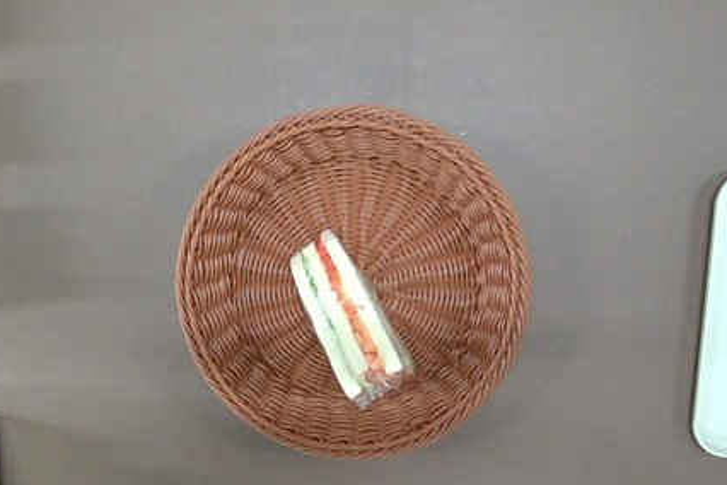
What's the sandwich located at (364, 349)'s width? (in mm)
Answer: 53 mm
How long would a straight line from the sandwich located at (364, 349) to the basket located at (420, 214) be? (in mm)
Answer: 146 mm
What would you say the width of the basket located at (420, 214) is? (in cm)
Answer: 29.1 cm
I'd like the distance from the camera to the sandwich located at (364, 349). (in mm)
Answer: 499 mm
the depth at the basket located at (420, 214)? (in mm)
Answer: 574 mm
